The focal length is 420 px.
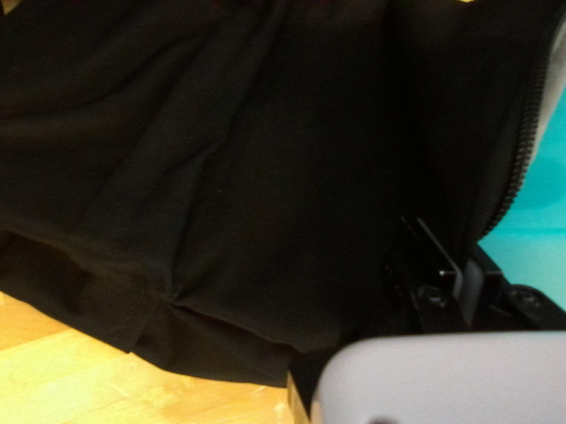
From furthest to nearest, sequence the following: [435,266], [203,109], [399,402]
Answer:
[203,109] → [435,266] → [399,402]

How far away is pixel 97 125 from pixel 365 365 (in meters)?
0.194

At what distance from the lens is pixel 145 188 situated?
20.5 centimetres

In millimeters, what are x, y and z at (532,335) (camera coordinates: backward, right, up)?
(-84, 49, -24)

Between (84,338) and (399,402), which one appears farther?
(84,338)

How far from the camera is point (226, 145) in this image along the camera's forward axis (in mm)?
222

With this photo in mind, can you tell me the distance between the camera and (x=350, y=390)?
0.237 feet

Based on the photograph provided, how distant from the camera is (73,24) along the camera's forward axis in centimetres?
23.1

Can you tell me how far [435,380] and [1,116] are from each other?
9.26 inches

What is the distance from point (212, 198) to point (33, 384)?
177mm

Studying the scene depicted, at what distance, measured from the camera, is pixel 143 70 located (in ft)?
0.750

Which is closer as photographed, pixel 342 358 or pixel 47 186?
pixel 342 358

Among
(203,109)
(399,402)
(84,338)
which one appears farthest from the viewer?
(84,338)

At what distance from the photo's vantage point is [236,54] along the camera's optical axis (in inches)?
9.42

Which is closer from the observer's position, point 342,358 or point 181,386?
point 342,358

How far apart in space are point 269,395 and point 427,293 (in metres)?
0.228

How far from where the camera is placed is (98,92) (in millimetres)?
222

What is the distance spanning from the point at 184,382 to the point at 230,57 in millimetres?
221

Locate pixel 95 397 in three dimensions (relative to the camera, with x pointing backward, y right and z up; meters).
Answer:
(-0.266, -0.124, -0.123)

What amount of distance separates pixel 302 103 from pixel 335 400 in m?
0.191

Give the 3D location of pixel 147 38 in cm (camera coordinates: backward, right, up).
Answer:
(-23.4, -7.7, 9.8)

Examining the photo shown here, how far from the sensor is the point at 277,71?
0.243 m

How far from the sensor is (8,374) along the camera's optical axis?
253 mm
